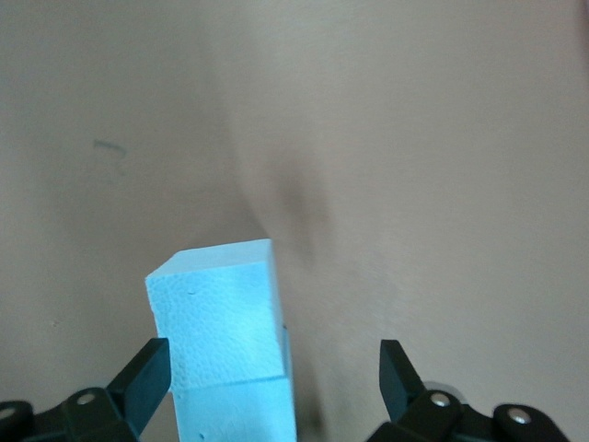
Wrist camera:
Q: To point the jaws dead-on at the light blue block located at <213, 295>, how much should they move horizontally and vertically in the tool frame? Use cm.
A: 3.0 centimetres left; 2.8 centimetres up
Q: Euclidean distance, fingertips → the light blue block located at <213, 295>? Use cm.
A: 4.2 centimetres
